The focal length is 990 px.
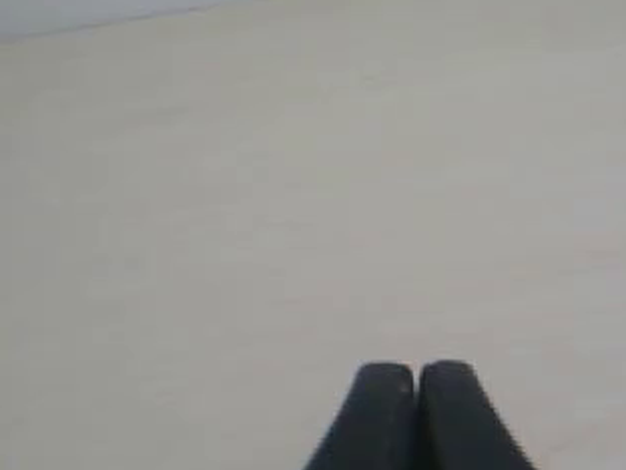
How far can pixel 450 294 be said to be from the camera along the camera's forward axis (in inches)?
16.03

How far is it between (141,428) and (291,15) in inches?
13.72

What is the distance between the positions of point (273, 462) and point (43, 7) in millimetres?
420

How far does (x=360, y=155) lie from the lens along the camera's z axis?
50.0cm

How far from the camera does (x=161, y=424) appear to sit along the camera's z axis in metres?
0.377

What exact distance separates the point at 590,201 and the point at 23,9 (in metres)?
0.409

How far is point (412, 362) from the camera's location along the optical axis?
1.248 feet

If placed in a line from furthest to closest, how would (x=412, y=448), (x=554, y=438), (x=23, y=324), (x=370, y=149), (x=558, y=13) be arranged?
(x=558, y=13), (x=370, y=149), (x=23, y=324), (x=554, y=438), (x=412, y=448)

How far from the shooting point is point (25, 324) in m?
0.435

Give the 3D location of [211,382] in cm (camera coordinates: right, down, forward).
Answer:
(-3.8, 5.6, 39.0)

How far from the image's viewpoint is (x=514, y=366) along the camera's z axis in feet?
1.212

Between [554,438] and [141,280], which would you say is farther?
[141,280]

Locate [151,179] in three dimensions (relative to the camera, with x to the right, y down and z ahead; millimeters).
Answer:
(-81, -28, 510)

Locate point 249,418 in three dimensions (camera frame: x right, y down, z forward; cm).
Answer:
(-2.3, 6.7, 37.3)

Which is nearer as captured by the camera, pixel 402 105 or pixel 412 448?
pixel 412 448

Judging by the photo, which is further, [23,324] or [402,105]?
[402,105]

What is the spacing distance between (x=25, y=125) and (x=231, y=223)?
0.562ft

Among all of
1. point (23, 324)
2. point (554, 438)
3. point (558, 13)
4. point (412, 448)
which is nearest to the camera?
point (412, 448)

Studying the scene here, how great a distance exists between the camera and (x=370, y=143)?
19.97 inches

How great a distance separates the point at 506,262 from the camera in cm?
41.7

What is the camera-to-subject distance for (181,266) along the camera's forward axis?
450 millimetres

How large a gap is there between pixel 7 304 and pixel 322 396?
0.156 metres

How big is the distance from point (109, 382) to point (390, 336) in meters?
0.110
